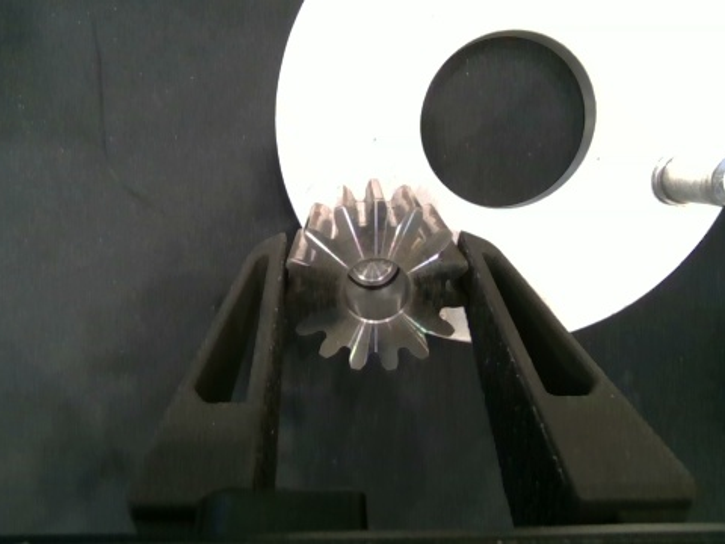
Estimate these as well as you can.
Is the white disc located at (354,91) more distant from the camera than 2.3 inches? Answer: yes
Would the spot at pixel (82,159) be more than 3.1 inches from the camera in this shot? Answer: yes
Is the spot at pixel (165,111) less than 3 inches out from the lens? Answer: no
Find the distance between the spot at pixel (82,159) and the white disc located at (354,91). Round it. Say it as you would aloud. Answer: four inches
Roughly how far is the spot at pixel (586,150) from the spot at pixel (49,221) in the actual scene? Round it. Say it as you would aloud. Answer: seven inches
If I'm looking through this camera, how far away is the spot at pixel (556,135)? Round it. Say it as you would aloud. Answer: six inches
